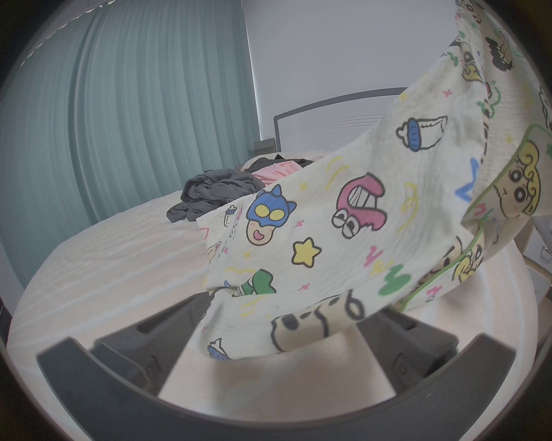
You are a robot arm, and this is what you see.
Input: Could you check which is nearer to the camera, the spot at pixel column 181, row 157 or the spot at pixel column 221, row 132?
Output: the spot at pixel column 181, row 157
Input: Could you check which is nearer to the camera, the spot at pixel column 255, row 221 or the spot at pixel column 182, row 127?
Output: the spot at pixel column 255, row 221
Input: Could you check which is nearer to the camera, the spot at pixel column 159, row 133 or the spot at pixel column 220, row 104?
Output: the spot at pixel column 159, row 133
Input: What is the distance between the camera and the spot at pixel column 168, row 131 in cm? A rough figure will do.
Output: roughly 97 centimeters
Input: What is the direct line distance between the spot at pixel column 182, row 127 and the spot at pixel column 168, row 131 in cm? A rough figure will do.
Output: roughly 12 centimeters
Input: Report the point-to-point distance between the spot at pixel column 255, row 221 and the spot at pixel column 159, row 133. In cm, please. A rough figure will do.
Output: roughly 141 centimeters
